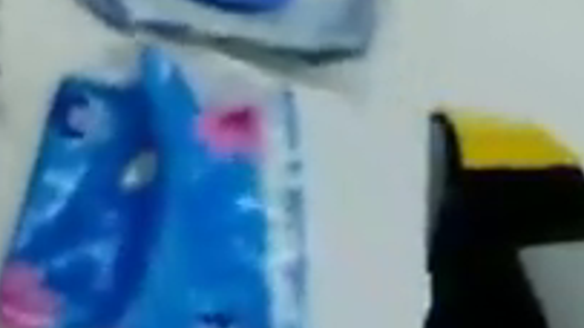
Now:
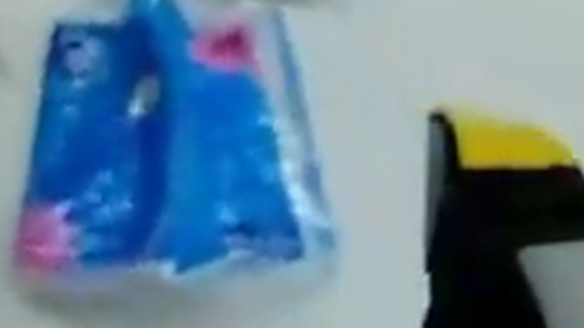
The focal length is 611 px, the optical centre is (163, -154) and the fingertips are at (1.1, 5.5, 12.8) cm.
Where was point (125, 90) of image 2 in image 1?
[121, 162]
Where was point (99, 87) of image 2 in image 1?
[98, 150]
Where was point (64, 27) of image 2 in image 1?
[71, 81]
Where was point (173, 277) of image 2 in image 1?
out of view
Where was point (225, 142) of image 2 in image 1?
[214, 228]
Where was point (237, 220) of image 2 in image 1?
[214, 310]
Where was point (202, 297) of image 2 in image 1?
out of view
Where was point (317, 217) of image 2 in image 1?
[294, 317]
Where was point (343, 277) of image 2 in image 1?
out of view
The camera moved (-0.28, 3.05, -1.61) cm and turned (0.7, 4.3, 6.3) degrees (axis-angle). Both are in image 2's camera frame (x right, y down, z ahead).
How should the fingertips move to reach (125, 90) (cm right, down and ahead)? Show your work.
Same point in image 1: (121, 162)
Lens distortion: too large to triangulate
Depth by eye ≈ 23.3 cm
Right of the camera ≈ -1.6 cm
Down from the camera ≈ 9.9 cm
Offset = (right, down, depth) - fingertips = (-1.6, 9.9, 23.3) - (1.1, 5.5, 12.8) = (-2.7, 4.4, 10.5) cm
Is that point where the fingertips would close? no
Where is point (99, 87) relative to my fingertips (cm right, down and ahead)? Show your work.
Same point in image 1: (98, 150)
Lens distortion: too large to triangulate
Depth by eye ≈ 23.8 cm
Right of the camera ≈ -2.7 cm
Down from the camera ≈ 10.0 cm
Offset = (right, down, depth) - fingertips = (-2.7, 10.0, 23.8) - (1.1, 5.5, 12.8) = (-3.8, 4.5, 11.0) cm
Is that point where the fingertips would close? no
